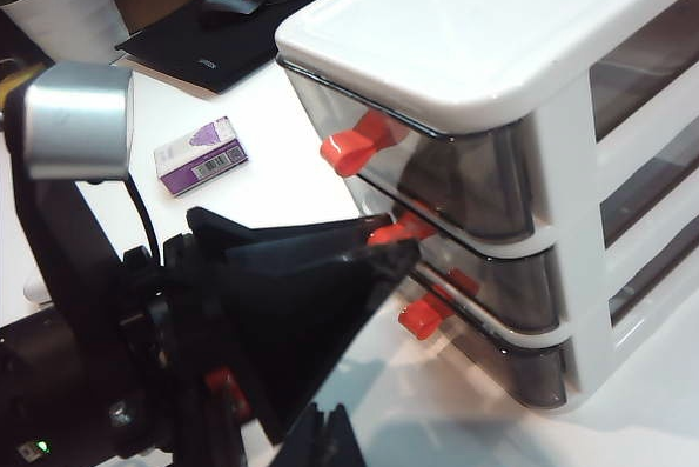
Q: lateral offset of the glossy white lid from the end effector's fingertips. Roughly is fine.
Laterally, the glossy white lid lies away from the gripper tips by 32 millimetres to the right.
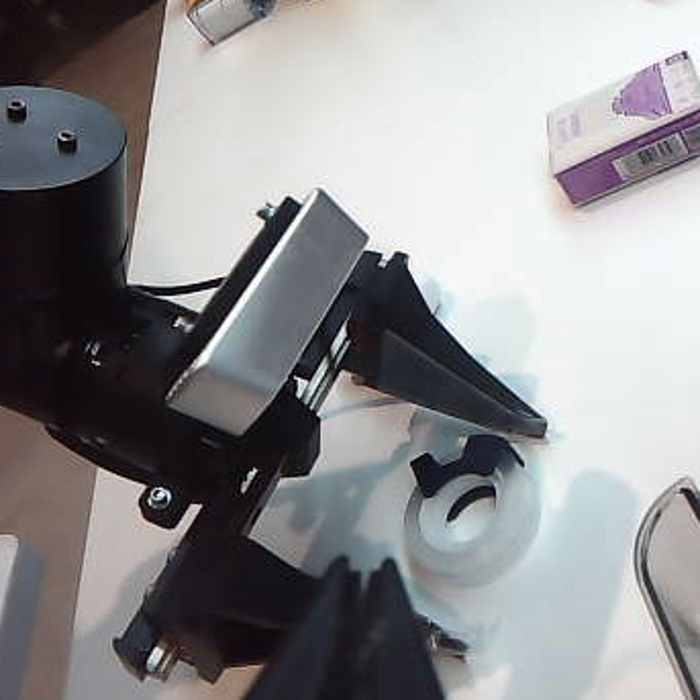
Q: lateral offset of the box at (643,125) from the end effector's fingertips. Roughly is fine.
Laterally, the box at (643,125) lies away from the gripper tips by 86 millimetres to the right.
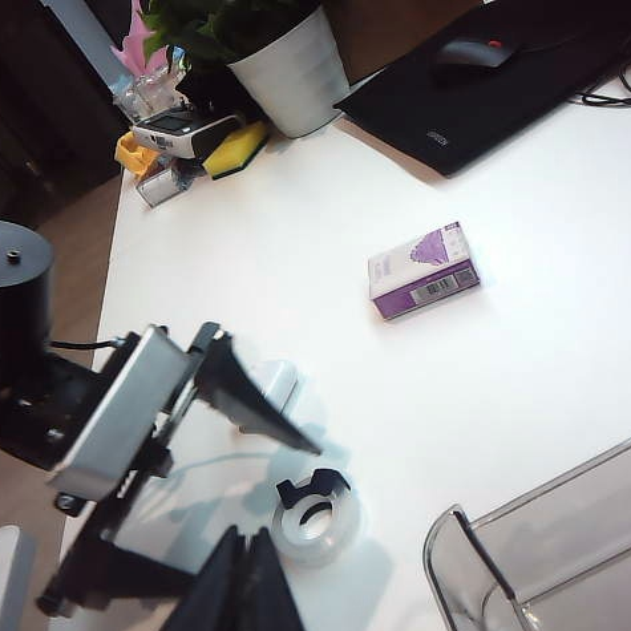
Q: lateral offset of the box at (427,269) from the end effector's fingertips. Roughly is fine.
Laterally, the box at (427,269) lies away from the gripper tips by 85 millimetres to the right.
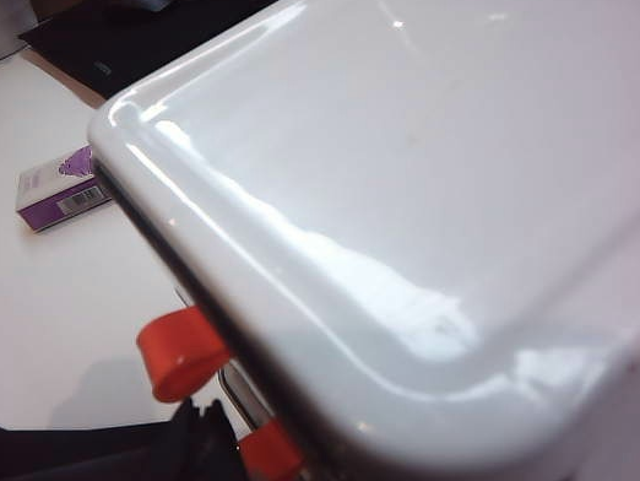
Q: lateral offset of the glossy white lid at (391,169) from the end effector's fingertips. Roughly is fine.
Laterally, the glossy white lid at (391,169) lies away from the gripper tips by 32 millimetres to the right.
